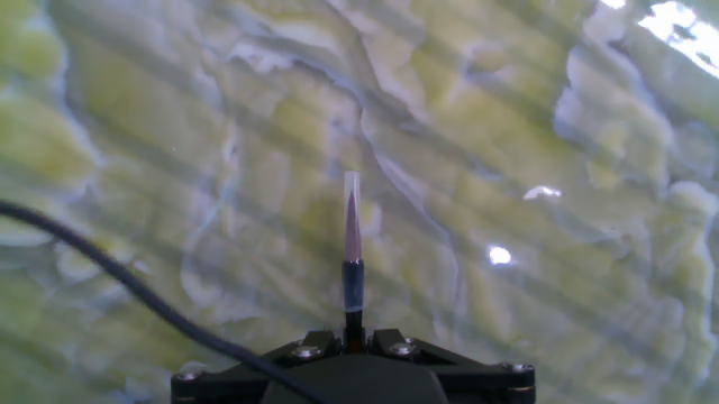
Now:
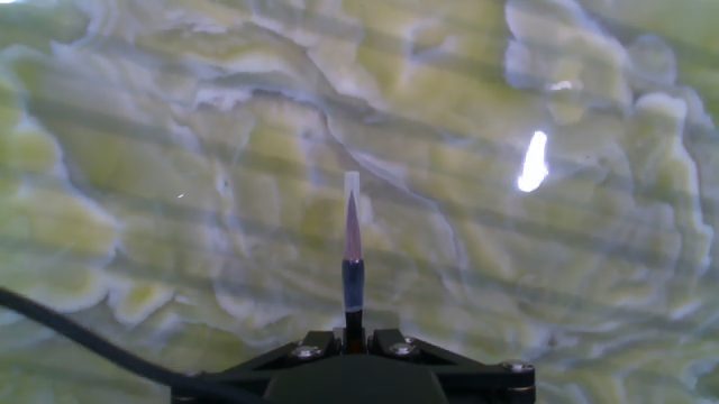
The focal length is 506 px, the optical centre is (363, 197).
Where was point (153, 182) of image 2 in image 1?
[155, 125]
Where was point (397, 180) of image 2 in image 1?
[415, 197]
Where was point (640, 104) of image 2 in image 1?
[675, 190]
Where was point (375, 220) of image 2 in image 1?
[381, 234]
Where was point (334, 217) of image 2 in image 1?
[338, 219]
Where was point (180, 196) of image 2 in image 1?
[175, 149]
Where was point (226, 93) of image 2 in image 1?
[266, 55]
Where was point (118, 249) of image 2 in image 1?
[90, 189]
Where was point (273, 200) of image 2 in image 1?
[279, 182]
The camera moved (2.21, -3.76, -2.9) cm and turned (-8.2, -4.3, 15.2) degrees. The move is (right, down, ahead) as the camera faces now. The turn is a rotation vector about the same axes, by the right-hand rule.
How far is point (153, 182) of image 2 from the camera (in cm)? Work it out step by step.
Match in image 1: (155, 125)
Lens distortion: small
Without the rotation = (155, 125) rotated by (8.2, 4.3, -15.2) degrees = (173, 106)
Shift in y = 106 − 182 = -76 px
Pixels from centre = 106 − 197 = -91 px
Depth = (focal length × move down − pixels from centre × move ahead) ÷ shift = (506 × (-3.76) − (-91) × (-2.9)) ÷ (-76) = (-1902.56 − 263.9) ÷ (-76) = -2166.46 ÷ (-76) = 28.5 cm
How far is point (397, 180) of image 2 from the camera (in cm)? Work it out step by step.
Match in image 1: (415, 197)
Lens distortion: small
Without the rotation = (415, 197) rotated by (8.2, 4.3, -15.2) degrees = (443, 105)
Shift in y = 105 − 180 = -75 px
Pixels from centre = 105 − 197 = -92 px
Depth = (focal length × move down − pixels from centre × move ahead) ÷ shift = (506 × (-3.76) − (-92) × (-2.9)) ÷ (-75) = (-1902.56 − 266.8) ÷ (-75) = -2169.36 ÷ (-75) = 28.9 cm
